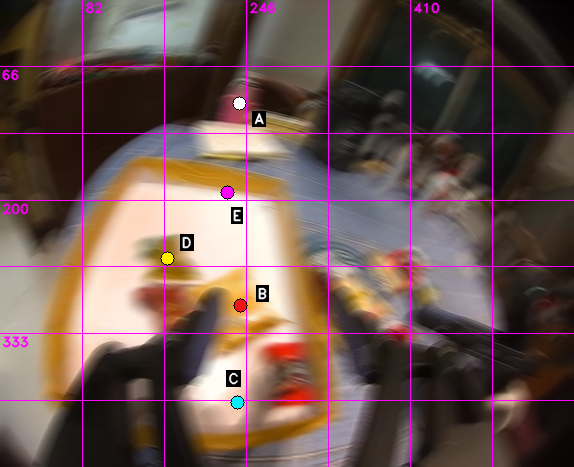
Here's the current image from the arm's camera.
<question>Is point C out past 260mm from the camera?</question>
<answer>No.</answer>
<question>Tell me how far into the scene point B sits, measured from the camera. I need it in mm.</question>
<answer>183mm.</answer>
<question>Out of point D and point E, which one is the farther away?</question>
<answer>Point E.</answer>
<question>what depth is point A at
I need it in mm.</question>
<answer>551mm.</answer>
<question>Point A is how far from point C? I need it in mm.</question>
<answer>662mm.</answer>
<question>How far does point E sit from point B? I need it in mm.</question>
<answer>199mm.</answer>
